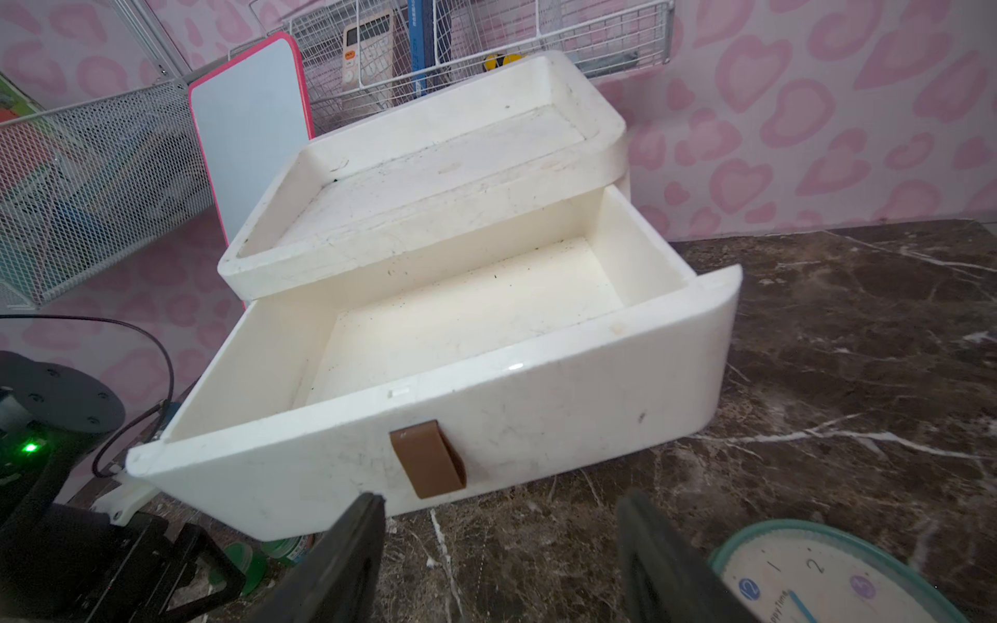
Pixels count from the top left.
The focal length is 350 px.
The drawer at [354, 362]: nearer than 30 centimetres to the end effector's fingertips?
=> Yes.
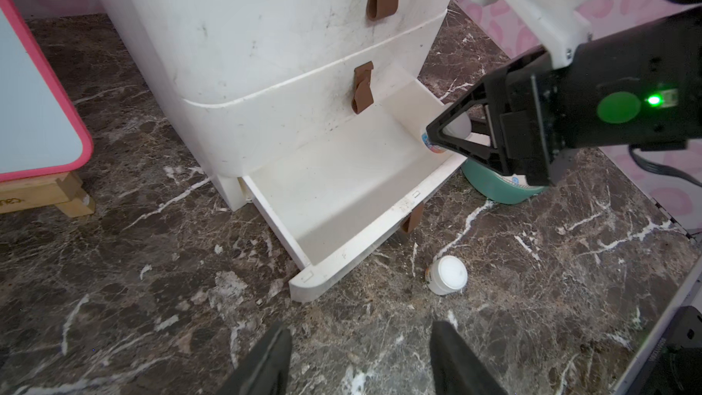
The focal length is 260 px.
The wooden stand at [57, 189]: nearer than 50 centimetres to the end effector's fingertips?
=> Yes.
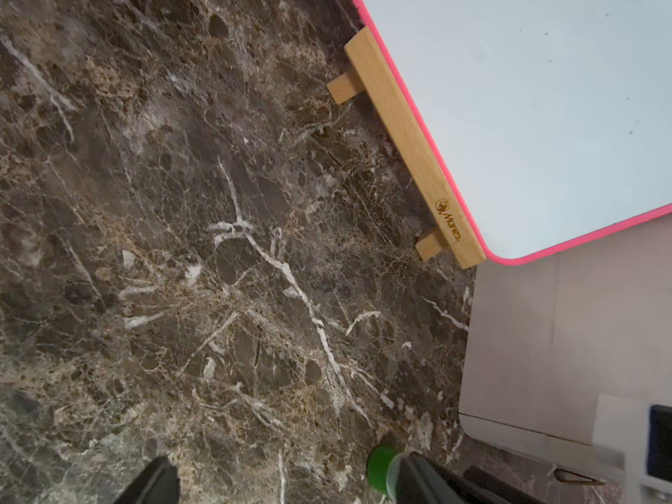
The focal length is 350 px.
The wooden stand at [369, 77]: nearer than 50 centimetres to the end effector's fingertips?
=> Yes.
